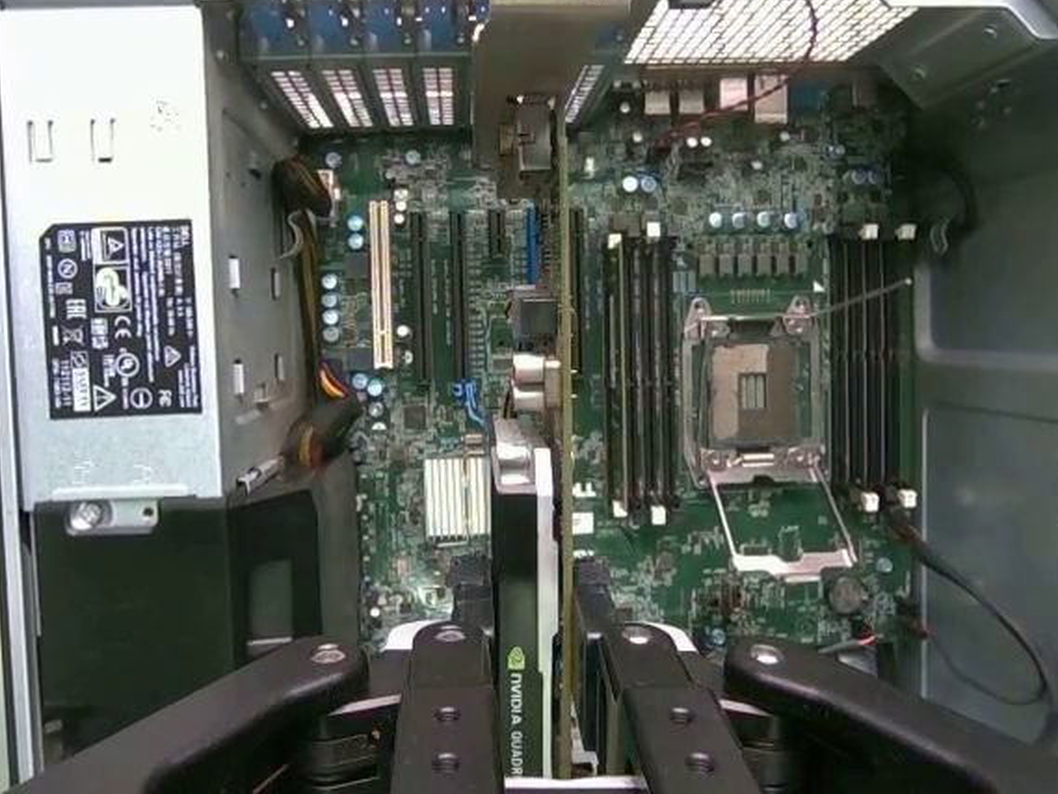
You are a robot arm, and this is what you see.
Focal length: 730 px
Sweeping sideways from the photo's centre, which direction gets you to the CPU socket before you hit the edge, right or left?
A: right
B: left
A
To set a sponge in the same half of the image as the CPU socket, should the robot put it in the right or left half?
A: right
B: left
A
